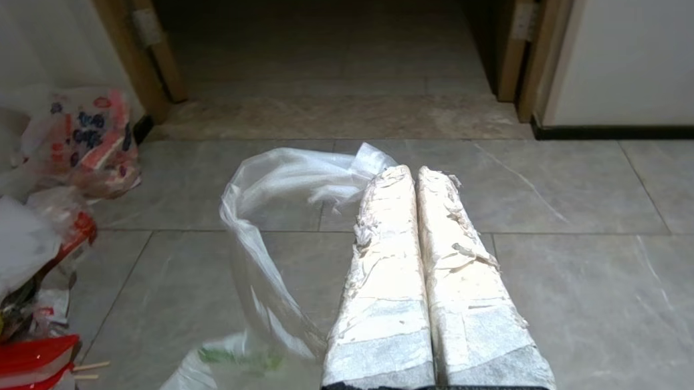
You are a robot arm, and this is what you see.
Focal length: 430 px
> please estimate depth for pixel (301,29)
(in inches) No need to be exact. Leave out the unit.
76
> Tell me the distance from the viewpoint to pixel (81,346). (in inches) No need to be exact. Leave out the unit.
34
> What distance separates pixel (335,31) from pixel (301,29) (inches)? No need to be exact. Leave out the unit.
6
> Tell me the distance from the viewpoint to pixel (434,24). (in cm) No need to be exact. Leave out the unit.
187
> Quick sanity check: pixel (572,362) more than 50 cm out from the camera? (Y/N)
Y.
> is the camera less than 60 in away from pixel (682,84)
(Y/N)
Y.
